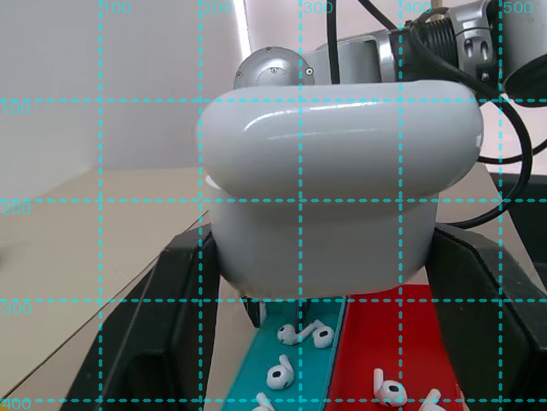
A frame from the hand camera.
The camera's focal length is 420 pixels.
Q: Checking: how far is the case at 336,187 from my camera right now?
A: Approximately 0.074 meters.
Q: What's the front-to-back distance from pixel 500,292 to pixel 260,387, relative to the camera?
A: It's 0.193 meters deeper.
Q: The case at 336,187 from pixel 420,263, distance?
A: About 0.033 meters apart.
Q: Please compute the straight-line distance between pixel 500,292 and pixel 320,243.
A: ~0.036 meters
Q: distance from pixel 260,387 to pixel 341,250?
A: 0.201 meters or so.
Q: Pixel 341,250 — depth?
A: 0.090 meters.
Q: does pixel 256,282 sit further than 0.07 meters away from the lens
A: yes
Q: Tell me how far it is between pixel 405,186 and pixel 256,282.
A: Looks like 0.039 meters.
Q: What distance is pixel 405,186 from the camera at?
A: Approximately 0.075 meters.
